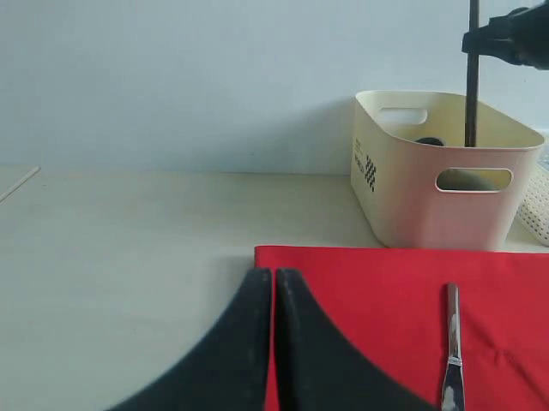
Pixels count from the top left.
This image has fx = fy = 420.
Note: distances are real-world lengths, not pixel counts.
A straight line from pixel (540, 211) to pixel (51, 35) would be 71.4 cm long.
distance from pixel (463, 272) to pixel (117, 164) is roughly 54.1 cm
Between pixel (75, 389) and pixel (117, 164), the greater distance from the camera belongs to pixel (117, 164).
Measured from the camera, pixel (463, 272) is 46.1 cm away.
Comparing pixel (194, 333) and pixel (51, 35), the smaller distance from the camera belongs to pixel (194, 333).
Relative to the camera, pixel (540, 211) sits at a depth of 55.0 cm.
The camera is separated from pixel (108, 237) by 52.0 cm.
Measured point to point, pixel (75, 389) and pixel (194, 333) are 10.2 cm apart.
